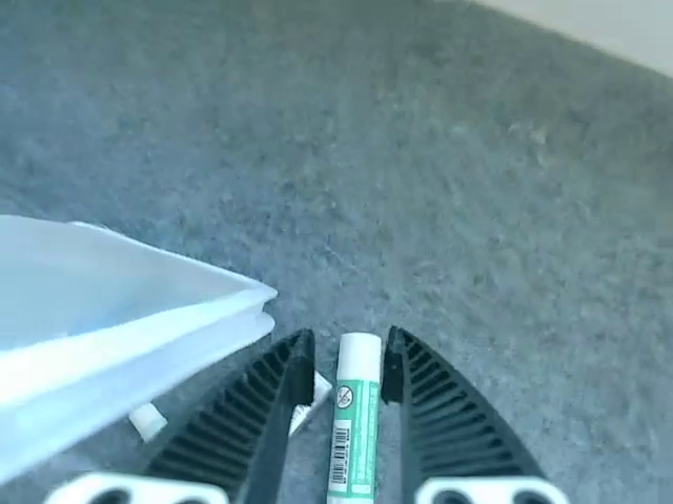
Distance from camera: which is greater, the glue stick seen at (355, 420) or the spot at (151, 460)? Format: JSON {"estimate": "glue stick seen at (355, 420)"}
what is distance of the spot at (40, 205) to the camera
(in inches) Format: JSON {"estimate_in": 10.7}
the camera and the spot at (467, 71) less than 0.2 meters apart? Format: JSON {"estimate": false}
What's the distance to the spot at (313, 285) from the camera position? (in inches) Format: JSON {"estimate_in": 10.0}
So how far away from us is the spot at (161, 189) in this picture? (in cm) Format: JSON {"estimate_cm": 27.9}
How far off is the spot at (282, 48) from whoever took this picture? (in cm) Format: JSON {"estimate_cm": 33.0}
